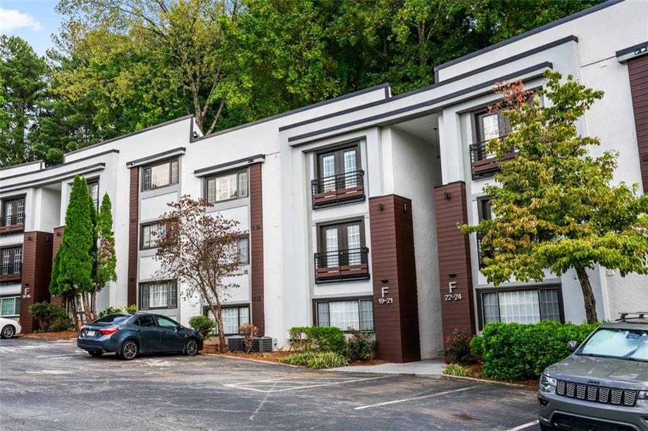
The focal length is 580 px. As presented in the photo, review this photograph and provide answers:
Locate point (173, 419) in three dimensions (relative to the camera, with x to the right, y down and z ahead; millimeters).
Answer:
(-2460, 3327, 9531)

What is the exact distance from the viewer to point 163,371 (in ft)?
52.7

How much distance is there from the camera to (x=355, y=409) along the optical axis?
35.0ft

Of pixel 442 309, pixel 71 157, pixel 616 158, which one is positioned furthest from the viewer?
pixel 71 157

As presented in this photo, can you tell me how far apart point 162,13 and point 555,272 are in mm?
33520

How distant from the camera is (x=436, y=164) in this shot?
24688mm

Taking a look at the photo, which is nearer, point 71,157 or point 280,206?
point 280,206

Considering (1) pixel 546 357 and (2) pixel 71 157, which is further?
(2) pixel 71 157

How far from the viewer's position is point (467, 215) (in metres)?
19.4

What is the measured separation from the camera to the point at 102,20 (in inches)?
1523

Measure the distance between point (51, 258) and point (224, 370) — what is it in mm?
19596

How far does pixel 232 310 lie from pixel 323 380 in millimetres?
10324

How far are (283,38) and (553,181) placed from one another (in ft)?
78.1

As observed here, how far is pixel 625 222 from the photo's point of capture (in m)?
12.9

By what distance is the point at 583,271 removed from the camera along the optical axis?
44.3 feet

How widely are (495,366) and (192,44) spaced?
32.1m

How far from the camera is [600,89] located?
17.1 meters

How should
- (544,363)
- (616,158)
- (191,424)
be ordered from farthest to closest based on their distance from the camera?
(616,158) → (544,363) → (191,424)

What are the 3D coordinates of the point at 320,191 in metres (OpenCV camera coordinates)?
(-0.14, -0.94, 23.20)

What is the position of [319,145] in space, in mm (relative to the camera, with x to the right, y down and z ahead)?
(-189, -2808, 23266)

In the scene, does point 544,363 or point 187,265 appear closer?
point 544,363

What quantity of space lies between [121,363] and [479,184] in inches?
496

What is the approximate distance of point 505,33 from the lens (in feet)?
95.9
